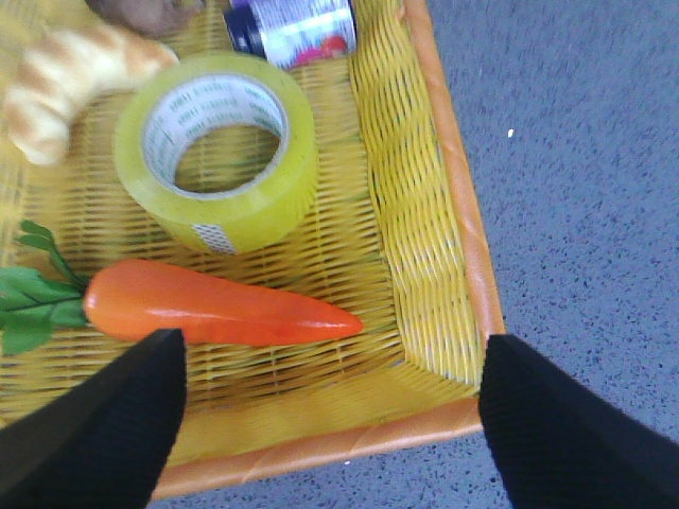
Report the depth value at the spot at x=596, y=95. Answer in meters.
0.356 meters

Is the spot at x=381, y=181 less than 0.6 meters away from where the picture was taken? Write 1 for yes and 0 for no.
1

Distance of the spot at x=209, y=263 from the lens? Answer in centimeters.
30.6 centimeters

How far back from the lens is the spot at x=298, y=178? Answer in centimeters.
27.7 centimeters

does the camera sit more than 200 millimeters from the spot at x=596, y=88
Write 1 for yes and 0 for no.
1

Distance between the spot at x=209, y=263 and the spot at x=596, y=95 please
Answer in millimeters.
278 millimeters

